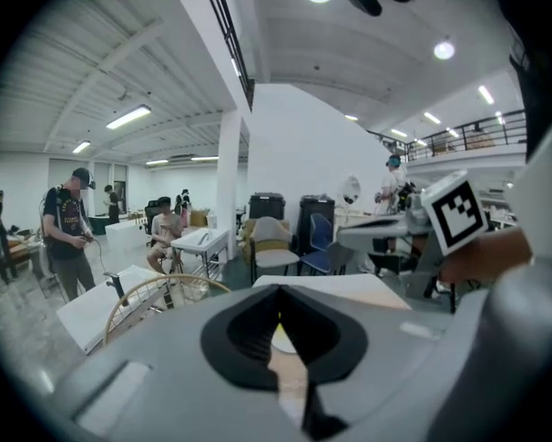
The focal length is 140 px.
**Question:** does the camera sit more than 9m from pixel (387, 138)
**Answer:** Nope

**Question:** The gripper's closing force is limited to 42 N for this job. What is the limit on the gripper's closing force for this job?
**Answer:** The gripper's closing force is limited to 42 N.

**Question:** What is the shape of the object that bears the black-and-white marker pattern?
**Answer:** Roughly a cube.

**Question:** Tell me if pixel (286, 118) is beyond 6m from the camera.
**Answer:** Nope

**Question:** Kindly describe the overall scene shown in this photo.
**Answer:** The photo shows a large, bright indoor room with white walls, seen through a wide-angle lens from behind a gripper with dark jaws. Several people are standing or seated among tables and chairs, and two black bins stand near a white wall. An upper level with a railing is visible on the right.

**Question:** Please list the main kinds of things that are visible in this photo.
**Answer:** The photo shows people, tables, chairs, black bins, ceiling lights, a railing, a black-and-white marker and a gripper.

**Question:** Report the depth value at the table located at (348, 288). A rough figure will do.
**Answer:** About 0.5m

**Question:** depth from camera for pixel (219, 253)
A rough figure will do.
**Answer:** About 2.0m

